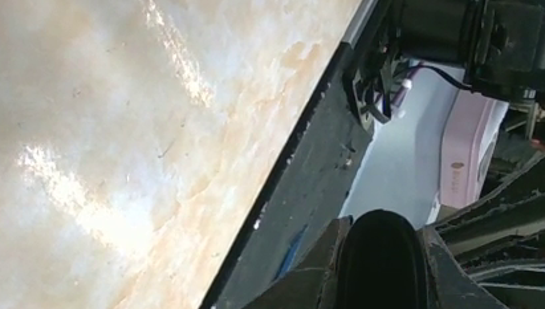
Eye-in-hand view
What is the distance between the camera and the point at 141,65? Roughly is fine.
=> Around 23 centimeters.
Of the point at 161,179 and the point at 27,51, which sits deeper in the scene?
=> It would be the point at 161,179.
How distant is the point at 27,51 from the point at 161,179? Roughly is fine.
=> They're about 9 centimeters apart.
